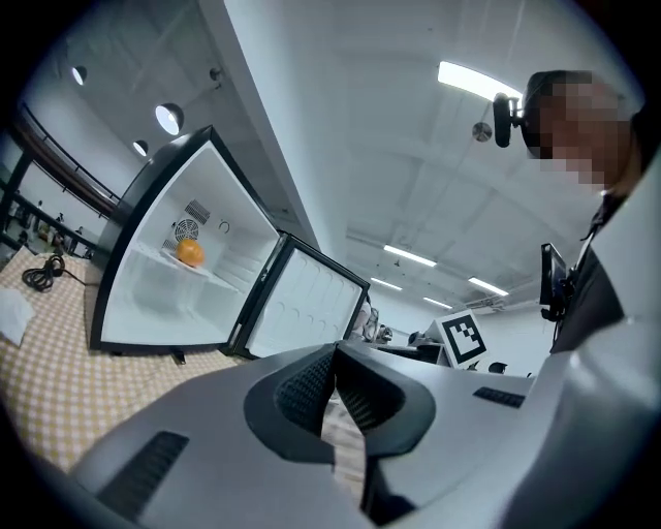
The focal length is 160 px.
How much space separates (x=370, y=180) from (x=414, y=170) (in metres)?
0.843

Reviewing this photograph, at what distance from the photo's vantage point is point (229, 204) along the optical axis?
405mm

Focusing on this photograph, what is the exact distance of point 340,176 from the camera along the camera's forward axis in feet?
8.892

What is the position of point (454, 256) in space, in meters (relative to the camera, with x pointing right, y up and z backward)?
(3.106, 0.229, -3.359)

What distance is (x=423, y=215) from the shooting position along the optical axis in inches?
112.57

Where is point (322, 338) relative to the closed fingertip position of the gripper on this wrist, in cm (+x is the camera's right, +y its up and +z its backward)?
(-4.6, -23.1, -46.7)

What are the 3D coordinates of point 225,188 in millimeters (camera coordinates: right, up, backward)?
(-272, 197, -329)

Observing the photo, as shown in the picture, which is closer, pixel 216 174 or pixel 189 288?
pixel 216 174

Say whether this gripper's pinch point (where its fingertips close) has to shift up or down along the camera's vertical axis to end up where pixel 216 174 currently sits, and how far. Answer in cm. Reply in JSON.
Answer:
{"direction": "up", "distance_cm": 26.6}

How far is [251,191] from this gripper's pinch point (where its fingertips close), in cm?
41.0

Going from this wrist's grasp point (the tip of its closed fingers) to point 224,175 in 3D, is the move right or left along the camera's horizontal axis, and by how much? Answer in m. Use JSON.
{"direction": "left", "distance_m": 0.251}

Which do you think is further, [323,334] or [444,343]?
[323,334]

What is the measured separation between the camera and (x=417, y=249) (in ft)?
12.562

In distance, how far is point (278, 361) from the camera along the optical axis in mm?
78

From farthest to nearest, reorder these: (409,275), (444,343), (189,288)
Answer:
(409,275) → (189,288) → (444,343)

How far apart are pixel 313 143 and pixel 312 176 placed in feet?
1.429

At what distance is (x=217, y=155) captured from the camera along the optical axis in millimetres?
232

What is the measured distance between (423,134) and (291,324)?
2725mm

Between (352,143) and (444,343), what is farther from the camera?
(352,143)

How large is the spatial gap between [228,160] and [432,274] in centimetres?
531.4

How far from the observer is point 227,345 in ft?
1.427

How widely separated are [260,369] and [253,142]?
125.13 inches

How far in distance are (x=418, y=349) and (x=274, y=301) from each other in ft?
1.526

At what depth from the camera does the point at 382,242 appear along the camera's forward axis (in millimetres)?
4242

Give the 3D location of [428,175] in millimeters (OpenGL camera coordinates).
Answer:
(1581, 1502, -2128)

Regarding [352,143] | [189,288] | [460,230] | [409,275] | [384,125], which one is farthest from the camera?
[409,275]

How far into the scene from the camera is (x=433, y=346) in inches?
5.55
